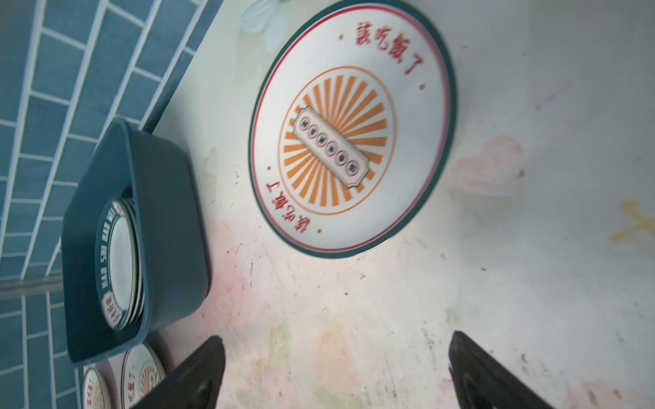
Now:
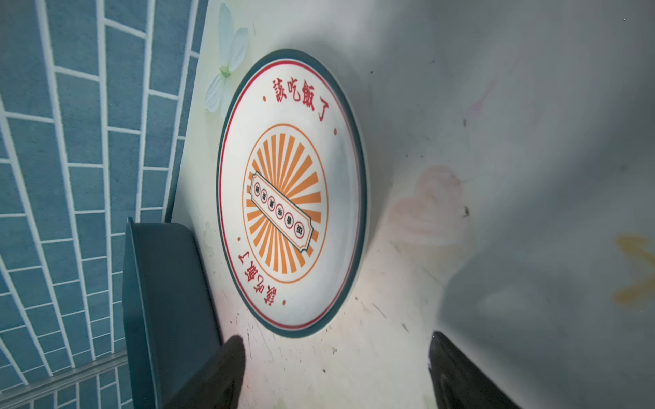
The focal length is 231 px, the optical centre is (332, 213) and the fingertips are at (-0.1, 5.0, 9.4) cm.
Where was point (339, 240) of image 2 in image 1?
[403, 181]
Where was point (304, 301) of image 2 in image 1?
[345, 231]
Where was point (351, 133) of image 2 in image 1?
[446, 90]
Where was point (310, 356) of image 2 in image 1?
[332, 281]
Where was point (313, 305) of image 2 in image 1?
[355, 235]
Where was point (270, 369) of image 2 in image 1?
[275, 296]
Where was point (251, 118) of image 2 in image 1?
[317, 52]
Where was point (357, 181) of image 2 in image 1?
[440, 134]
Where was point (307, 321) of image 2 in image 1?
[347, 246]
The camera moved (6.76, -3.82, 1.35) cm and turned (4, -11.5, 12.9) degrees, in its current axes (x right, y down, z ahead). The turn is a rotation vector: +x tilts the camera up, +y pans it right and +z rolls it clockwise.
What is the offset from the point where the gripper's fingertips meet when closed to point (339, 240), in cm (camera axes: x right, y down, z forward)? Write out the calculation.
In image 1: (403, 181)
Lens distortion: small
Without the rotation = (403, 181) rotated by (-4, 11.5, -12.9) degrees = (448, 174)
Disparity in x = 448 - 339 = 109 px
Pixels from centre = 448 - 332 = 116 px
Depth = (focal length * move right - pixels from centre * move ahead) / disparity = (231 * 6.76 - 116 * 1.35) / 109 = (1561.56 - 156.6) / 109 = 1404.96 / 109 = 12.9 cm
Right of the camera = (x - centre x) * depth / focal length = (339 - 332) * 12.9 / 231 = 0.4 cm
Down from the camera = (y - centre y) * depth / focal length = (240 - 213) * 12.9 / 231 = 1.5 cm
From the fingertips = (right, down, depth) - fingertips = (0.4, 1.5, 12.9) - (-0.1, 5.0, 9.4) = (0.5, -3.5, 3.5) cm
Would closing now pinch that exact spot? no
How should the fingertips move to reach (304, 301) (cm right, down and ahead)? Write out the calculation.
In image 1: (345, 231)
Lens distortion: small
Without the rotation = (345, 231) rotated by (-4, 11.5, -12.9) degrees = (398, 239)
Disparity in x = 398 - 304 = 94 px
Pixels from centre = 398 - 332 = 66 px
Depth = (focal length * move right - pixels from centre * move ahead) / disparity = (231 * 6.76 - 66 * 1.35) / 94 = (1561.56 - 89.1) / 94 = 1472.46 / 94 = 15.7 cm
Right of the camera ~ -1.9 cm
Down from the camera ~ 5.5 cm
From the fingertips = (right, down, depth) - fingertips = (-1.9, 5.5, 15.7) - (-0.1, 5.0, 9.4) = (-1.8, 0.5, 6.3) cm
Would closing now pinch that exact spot? no
